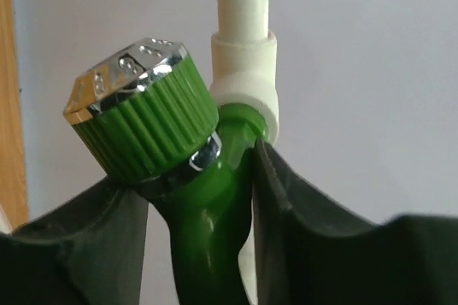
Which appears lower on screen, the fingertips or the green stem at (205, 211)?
The green stem at (205, 211).

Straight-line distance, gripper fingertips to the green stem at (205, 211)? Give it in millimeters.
41 millimeters.

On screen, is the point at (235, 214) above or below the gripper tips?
Below.

